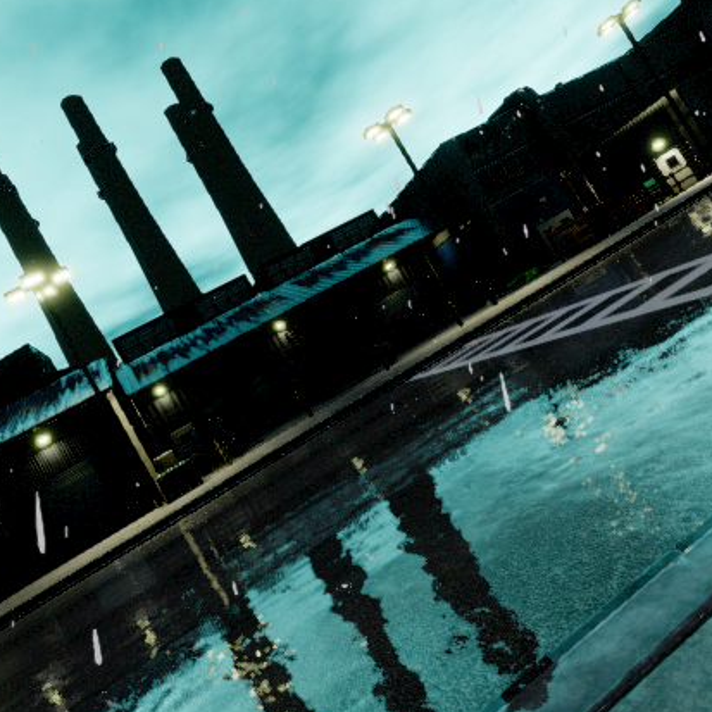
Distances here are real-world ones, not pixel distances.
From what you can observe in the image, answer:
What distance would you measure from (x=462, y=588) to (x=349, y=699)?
1.05m

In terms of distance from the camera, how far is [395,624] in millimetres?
3894

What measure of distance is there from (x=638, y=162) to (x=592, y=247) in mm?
10739

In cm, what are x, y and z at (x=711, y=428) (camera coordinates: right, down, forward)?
(255, 52, 428)

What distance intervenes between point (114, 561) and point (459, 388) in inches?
426

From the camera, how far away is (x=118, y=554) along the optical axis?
50.7ft

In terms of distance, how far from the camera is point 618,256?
65.6 feet

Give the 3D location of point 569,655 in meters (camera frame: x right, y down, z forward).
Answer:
(0.85, 1.21, 2.34)

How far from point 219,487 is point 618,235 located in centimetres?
2070

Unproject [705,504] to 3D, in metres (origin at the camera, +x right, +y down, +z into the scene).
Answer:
(2.00, 0.86, 3.42)

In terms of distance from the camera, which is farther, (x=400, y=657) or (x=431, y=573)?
(x=431, y=573)

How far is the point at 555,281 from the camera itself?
69.9 feet

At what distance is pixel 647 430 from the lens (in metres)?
4.83

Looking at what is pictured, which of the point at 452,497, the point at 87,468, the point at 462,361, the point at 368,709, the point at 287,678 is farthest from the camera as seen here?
the point at 87,468

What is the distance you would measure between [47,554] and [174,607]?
2449 centimetres

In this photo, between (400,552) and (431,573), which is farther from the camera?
(400,552)

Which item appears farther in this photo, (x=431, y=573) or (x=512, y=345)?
(x=512, y=345)

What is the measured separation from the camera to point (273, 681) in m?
4.00

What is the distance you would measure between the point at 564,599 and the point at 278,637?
255 cm

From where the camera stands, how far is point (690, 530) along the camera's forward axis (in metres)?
3.26

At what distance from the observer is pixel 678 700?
76.3 inches

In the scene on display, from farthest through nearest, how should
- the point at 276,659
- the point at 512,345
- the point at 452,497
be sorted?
the point at 512,345 → the point at 452,497 → the point at 276,659

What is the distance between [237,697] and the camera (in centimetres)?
406
